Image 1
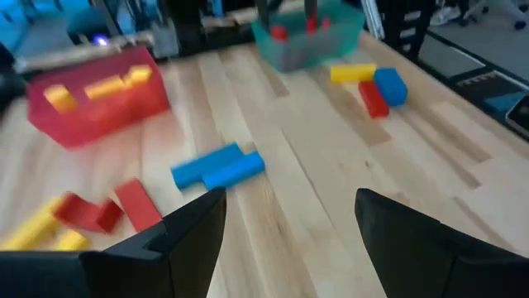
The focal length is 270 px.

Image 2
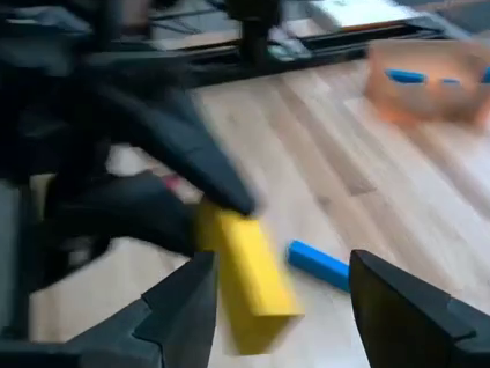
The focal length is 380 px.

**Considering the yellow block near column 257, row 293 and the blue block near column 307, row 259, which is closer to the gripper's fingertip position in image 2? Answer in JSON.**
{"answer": "yellow block"}

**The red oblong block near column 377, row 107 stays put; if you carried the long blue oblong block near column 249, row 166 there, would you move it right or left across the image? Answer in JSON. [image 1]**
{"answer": "right"}

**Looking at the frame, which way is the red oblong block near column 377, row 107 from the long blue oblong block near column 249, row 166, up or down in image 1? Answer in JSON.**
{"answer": "up"}

